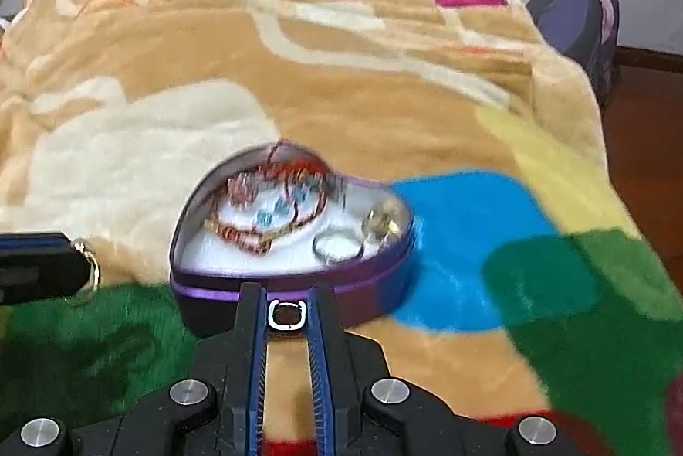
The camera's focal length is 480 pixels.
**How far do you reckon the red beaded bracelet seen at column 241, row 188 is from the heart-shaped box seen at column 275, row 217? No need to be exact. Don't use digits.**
Twenty-five millimetres

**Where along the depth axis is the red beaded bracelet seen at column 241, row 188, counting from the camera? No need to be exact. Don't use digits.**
Two hundred twenty-nine millimetres

